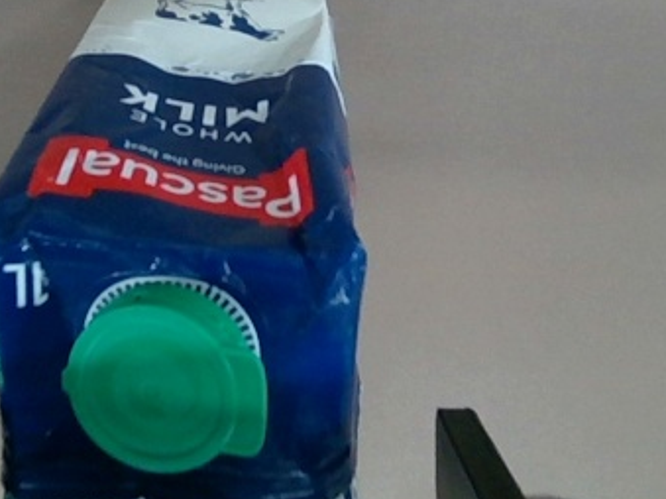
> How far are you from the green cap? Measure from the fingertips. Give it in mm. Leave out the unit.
45
